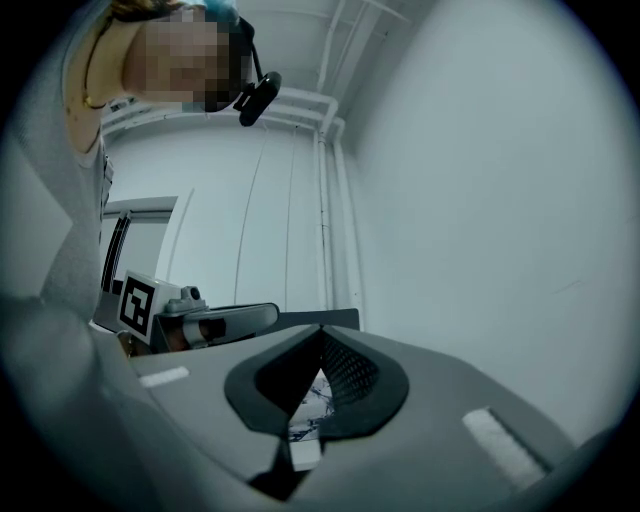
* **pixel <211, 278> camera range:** 77.4 centimetres
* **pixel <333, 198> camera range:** 119.4 centimetres
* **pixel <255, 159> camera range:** 112.3 centimetres
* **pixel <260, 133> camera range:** 124.9 centimetres
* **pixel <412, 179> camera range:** 79.1 centimetres
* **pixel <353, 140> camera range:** 156.4 centimetres
